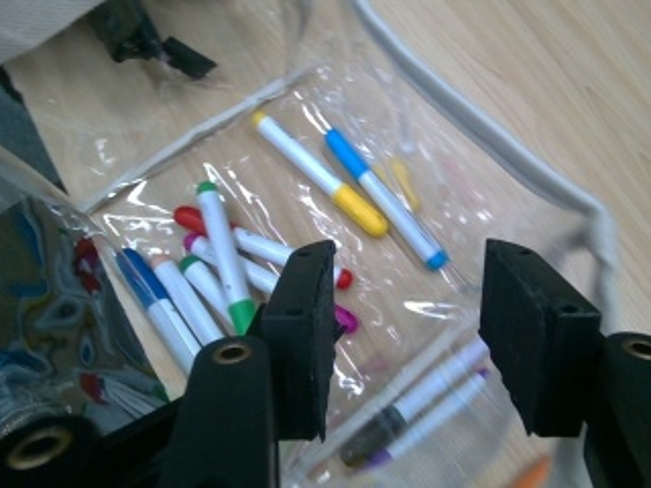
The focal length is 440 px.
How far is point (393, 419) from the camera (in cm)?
28.4
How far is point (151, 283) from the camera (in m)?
0.295
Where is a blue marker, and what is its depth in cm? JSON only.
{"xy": [424, 245], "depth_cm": 31.8}
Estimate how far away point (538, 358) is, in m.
0.073
